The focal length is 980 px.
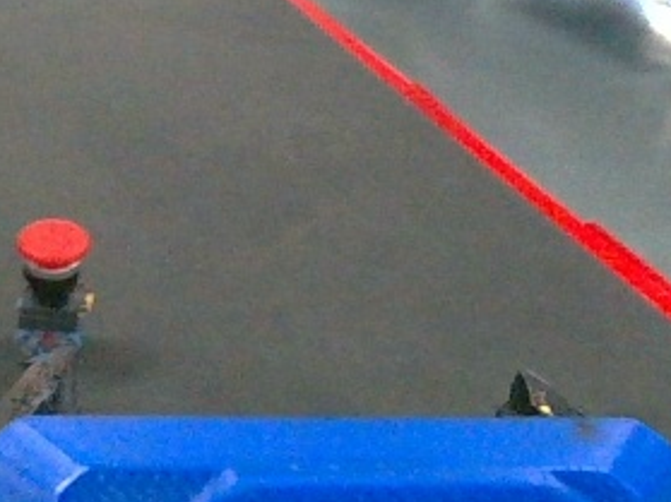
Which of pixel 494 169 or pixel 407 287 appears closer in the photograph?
pixel 407 287

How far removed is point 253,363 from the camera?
569 mm

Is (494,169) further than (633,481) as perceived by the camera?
Yes

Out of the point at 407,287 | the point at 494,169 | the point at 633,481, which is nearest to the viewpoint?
the point at 633,481

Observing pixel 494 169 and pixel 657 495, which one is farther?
pixel 494 169

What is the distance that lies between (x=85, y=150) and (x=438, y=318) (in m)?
0.313

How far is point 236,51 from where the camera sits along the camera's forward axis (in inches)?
38.74

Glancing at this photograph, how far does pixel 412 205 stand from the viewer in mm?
772

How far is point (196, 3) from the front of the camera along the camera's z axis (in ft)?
3.559

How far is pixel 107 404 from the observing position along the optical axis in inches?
20.30

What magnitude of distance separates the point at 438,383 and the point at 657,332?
0.576ft

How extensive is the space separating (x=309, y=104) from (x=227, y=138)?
116mm

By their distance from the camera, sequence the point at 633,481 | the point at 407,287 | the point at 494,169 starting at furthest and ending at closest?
the point at 494,169, the point at 407,287, the point at 633,481

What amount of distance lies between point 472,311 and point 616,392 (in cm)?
10.2

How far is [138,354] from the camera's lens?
554mm

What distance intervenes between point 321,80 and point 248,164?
0.204 meters

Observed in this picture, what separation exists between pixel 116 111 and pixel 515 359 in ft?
1.340

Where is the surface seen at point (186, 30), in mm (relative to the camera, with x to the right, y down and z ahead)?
(-159, -236, 1016)

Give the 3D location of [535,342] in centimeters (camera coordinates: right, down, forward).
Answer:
(12.3, 5.7, 64.1)

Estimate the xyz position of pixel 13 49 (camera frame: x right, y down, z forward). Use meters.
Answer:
(-0.313, -0.197, 0.905)

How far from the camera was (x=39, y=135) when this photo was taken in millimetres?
770

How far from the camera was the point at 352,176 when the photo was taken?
0.796 m

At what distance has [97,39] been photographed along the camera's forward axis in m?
0.955
